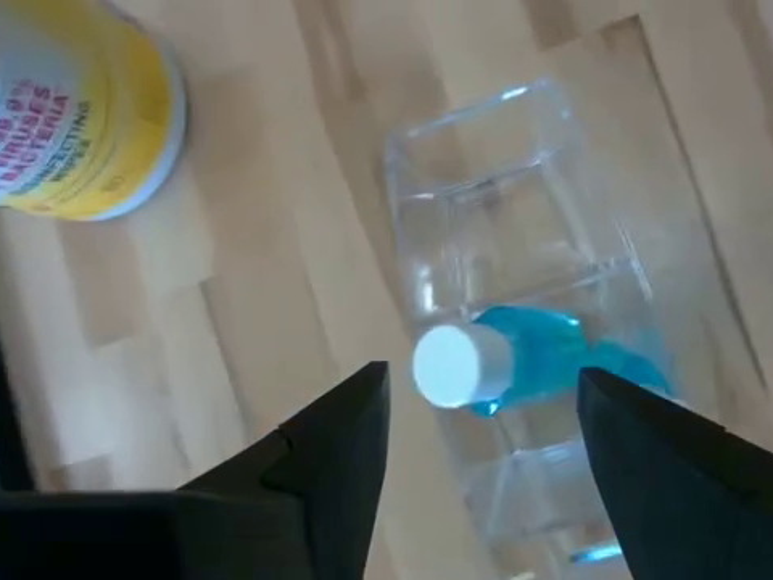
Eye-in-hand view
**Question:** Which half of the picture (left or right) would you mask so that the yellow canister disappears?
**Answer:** Left

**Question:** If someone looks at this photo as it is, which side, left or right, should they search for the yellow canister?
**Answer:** Left

